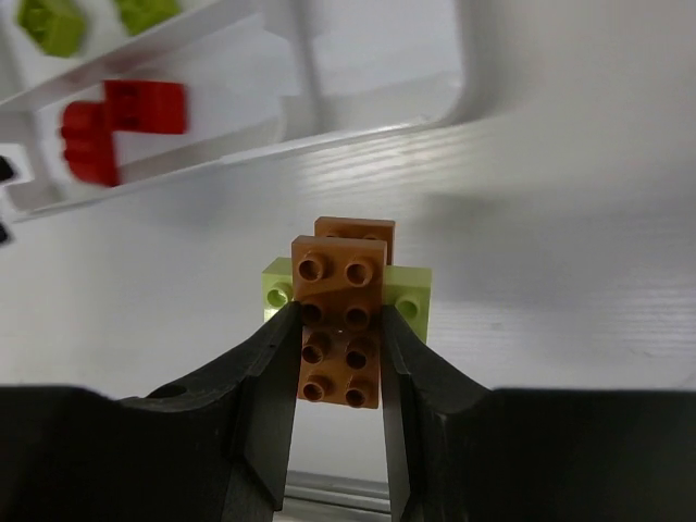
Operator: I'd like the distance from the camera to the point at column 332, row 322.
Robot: approximately 15 cm
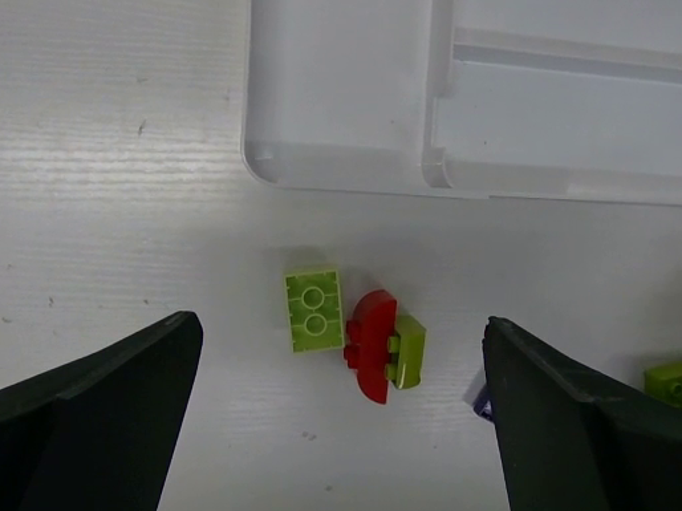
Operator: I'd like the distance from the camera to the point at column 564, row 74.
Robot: approximately 32 cm
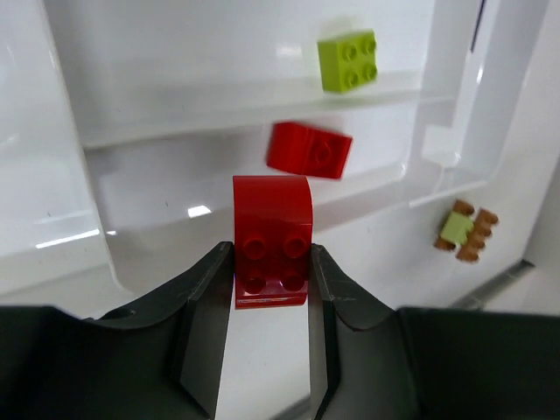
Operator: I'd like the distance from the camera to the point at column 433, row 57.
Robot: approximately 27 cm
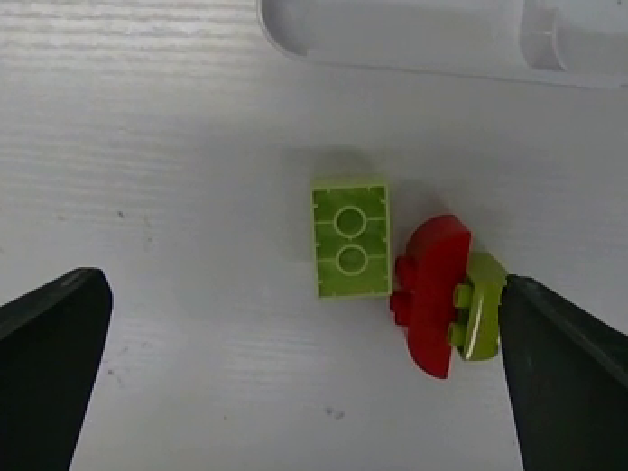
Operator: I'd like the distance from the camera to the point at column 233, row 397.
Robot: approximately 33 cm
